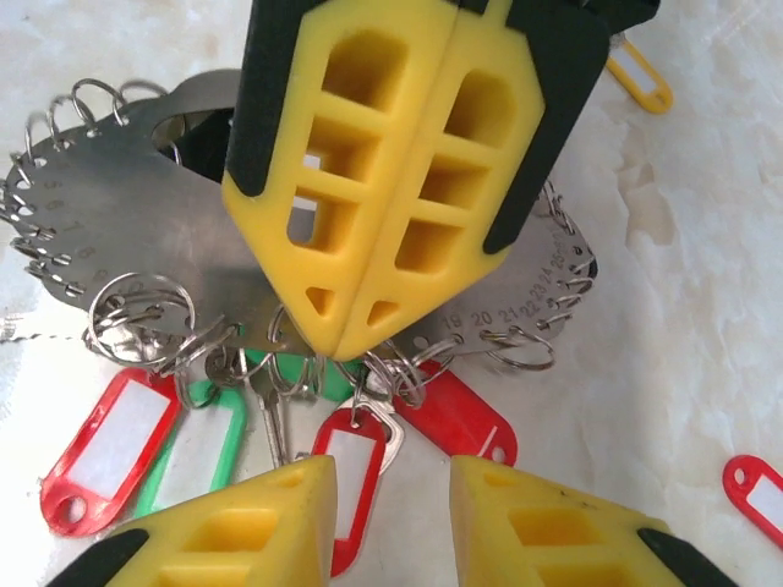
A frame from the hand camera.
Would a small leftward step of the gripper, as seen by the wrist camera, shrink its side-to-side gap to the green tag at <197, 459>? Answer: yes
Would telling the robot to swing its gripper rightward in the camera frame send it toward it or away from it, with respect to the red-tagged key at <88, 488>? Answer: away from it
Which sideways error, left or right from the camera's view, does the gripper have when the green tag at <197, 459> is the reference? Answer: right
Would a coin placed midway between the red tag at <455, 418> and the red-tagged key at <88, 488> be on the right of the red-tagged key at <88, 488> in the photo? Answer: yes
